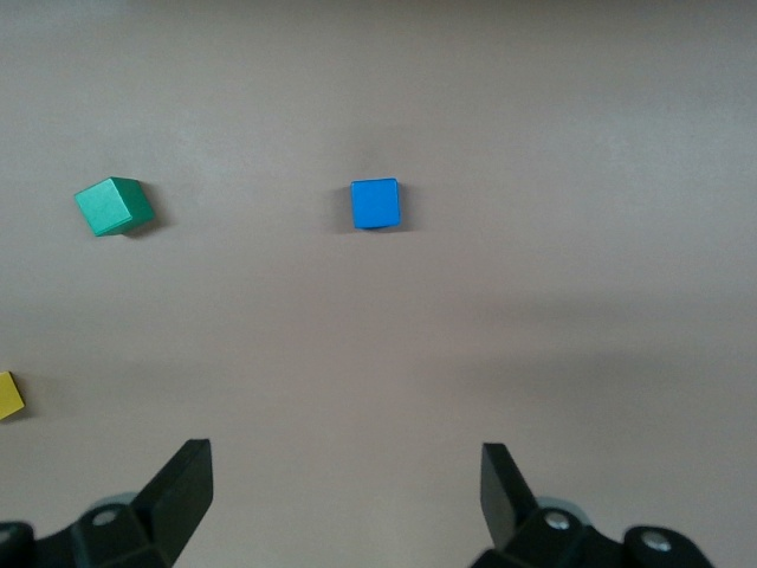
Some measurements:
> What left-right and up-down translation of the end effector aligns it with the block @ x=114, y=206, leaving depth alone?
Left 27.0 centimetres; up 10.6 centimetres
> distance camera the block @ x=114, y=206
Approximately 48.2 centimetres
